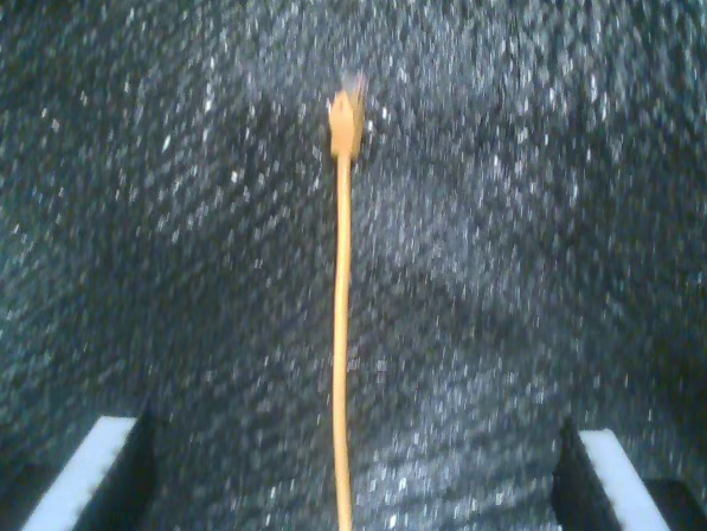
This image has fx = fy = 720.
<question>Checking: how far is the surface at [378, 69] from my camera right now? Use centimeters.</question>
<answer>About 33.9 centimeters from the camera.</answer>
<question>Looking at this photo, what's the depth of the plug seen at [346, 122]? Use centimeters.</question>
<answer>About 33.9 centimeters from the camera.</answer>
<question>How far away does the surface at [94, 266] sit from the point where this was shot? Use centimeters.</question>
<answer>It's about 33.9 centimeters away.</answer>
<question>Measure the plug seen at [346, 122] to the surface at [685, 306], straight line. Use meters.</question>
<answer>They're about 0.181 meters apart.</answer>
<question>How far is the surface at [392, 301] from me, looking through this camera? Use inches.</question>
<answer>Somewhere near 13.4 inches.</answer>
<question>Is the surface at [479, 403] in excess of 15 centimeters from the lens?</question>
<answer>yep</answer>
